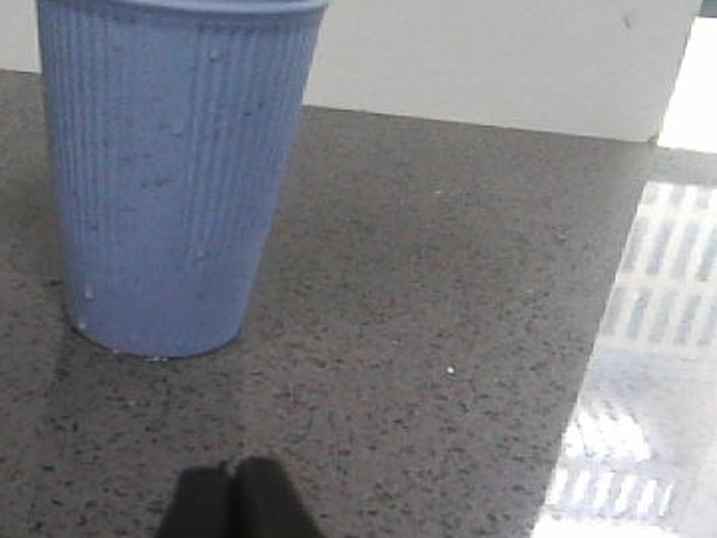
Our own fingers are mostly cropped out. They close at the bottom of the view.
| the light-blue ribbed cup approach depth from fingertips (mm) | 147 |
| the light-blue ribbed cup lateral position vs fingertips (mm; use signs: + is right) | -16 |
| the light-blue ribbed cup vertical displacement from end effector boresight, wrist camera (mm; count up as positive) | +11 |
